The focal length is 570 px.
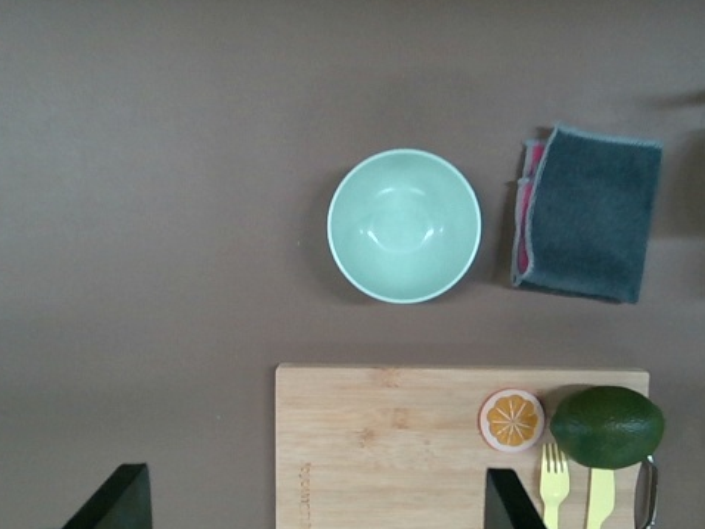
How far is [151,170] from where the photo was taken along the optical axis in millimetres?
497

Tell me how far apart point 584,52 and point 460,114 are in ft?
0.383

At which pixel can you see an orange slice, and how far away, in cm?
(514, 419), 49.4 cm

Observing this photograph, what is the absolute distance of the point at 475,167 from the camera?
49.2cm

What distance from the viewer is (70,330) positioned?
511mm

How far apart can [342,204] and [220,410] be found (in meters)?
0.220

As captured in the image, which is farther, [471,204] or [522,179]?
[522,179]

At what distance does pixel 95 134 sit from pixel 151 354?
198mm

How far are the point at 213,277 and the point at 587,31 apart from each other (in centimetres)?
38.4

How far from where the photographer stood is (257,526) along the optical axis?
52.4 centimetres

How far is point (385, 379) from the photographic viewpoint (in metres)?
0.497

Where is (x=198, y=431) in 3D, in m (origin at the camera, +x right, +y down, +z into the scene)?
(-0.140, 0.152, 0.517)

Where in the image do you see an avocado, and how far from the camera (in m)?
(606, 426), 0.440 m

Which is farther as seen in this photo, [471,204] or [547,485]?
[547,485]

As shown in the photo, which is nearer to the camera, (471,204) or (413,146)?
(471,204)

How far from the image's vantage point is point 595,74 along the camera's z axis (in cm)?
48.3

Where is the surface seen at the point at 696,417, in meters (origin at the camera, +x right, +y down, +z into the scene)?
(0.313, 0.140, 0.508)

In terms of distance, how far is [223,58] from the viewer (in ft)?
1.599

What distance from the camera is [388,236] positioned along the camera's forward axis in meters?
0.486
